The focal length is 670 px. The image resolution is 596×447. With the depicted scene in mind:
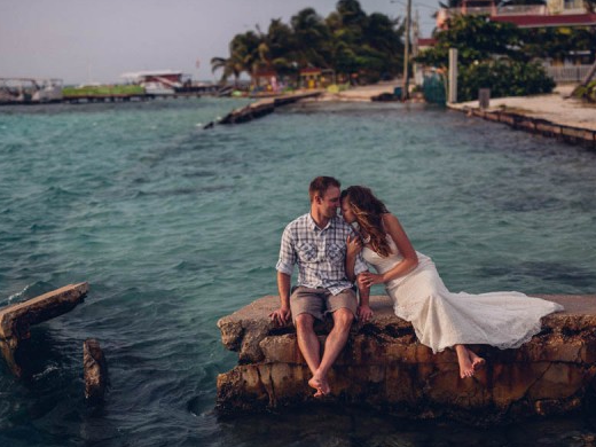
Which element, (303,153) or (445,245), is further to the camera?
(303,153)

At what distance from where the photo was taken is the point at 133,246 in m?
11.9

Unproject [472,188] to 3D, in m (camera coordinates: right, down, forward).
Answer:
(4.18, -0.84, 15.94)

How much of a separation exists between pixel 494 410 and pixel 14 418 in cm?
393

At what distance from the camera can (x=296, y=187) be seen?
18.0 meters

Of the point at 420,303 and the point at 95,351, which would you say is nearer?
the point at 420,303

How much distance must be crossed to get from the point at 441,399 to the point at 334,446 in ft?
2.88

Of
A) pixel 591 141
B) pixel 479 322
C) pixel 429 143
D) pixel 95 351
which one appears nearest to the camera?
pixel 479 322

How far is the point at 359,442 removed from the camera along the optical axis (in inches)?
190

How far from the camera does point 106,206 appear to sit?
1643cm

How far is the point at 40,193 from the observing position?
1988 cm

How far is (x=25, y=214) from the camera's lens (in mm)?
15987

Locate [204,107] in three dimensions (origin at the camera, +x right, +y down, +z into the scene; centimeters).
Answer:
(-1062, -1323, 7597)

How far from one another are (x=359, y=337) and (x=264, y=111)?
4650 centimetres

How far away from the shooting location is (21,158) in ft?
102

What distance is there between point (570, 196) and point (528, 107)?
1951cm

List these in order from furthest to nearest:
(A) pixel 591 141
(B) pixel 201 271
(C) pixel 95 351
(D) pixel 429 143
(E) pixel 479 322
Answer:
(D) pixel 429 143, (A) pixel 591 141, (B) pixel 201 271, (C) pixel 95 351, (E) pixel 479 322

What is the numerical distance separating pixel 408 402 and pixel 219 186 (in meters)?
14.2

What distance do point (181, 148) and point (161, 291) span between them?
22094 mm

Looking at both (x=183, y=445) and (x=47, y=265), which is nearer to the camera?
(x=183, y=445)

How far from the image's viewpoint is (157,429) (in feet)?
17.5

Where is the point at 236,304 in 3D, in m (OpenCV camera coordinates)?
(-0.78, 1.03, 8.51)

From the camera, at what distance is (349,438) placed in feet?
15.9
